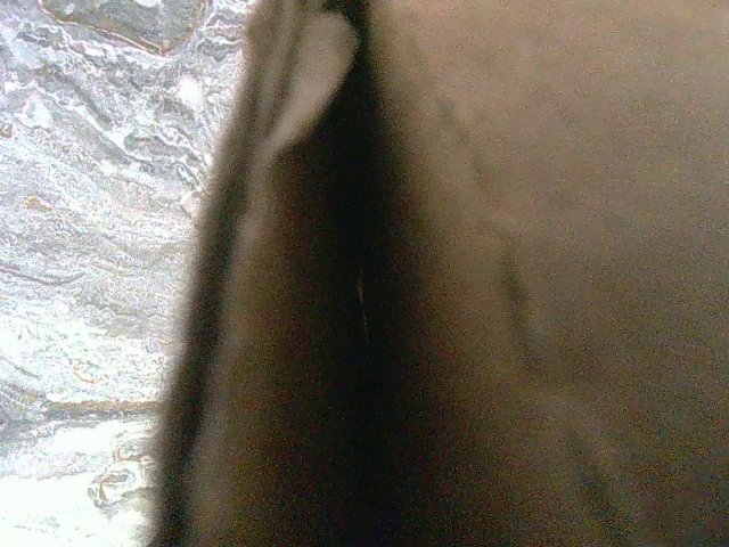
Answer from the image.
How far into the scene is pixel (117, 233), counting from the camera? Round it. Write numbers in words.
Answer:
Twenty-nine centimetres
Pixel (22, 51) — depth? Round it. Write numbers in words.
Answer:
Twenty-seven centimetres
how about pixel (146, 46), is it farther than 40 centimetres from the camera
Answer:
No
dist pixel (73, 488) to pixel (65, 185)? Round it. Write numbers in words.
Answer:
Nineteen centimetres
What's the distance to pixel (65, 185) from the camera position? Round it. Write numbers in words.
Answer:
Twenty-eight centimetres
